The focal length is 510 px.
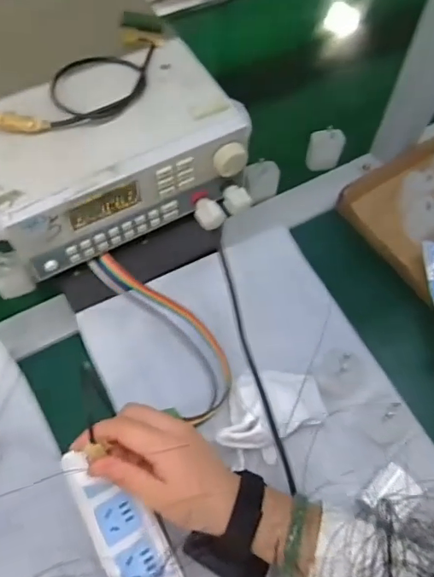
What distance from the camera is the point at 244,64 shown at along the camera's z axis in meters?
1.055

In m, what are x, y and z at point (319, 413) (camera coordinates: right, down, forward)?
(0.100, 0.121, 0.497)

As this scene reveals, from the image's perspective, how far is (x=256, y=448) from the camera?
482 mm

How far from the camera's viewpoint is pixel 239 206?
46.0cm

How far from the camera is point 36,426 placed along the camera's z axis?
1.636 ft

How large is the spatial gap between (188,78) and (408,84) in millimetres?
277

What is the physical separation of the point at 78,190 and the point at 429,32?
400 mm

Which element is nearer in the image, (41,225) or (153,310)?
(41,225)

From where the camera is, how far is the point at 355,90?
1116 mm

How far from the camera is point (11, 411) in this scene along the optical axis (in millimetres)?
499

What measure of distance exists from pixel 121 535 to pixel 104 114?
0.357m

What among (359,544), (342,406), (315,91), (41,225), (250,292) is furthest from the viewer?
(315,91)

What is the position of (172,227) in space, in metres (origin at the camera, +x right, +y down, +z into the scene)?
(-0.043, -0.060, 0.486)

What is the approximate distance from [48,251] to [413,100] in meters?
0.441

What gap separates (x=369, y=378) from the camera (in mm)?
516

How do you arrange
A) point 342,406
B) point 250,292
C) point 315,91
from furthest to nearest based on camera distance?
1. point 315,91
2. point 250,292
3. point 342,406

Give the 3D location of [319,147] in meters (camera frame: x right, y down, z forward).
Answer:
(0.133, -0.184, 0.644)

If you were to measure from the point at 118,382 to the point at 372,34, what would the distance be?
2.908ft

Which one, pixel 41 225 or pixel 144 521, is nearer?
pixel 41 225

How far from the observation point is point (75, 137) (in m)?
0.407

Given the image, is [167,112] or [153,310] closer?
[167,112]

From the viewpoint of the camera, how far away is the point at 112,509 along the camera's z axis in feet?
1.477

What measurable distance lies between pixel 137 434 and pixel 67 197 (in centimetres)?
19.2
